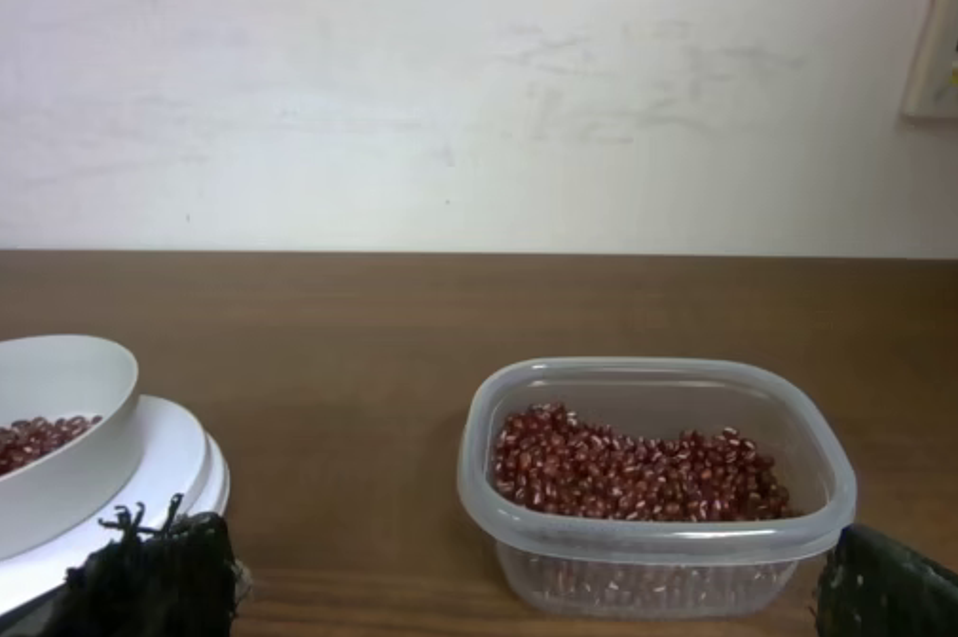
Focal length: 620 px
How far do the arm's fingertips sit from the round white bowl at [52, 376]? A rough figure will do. 33 cm
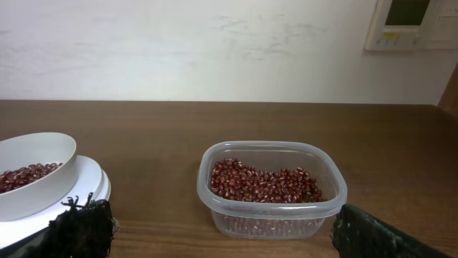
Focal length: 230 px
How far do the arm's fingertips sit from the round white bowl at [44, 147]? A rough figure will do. 33 cm
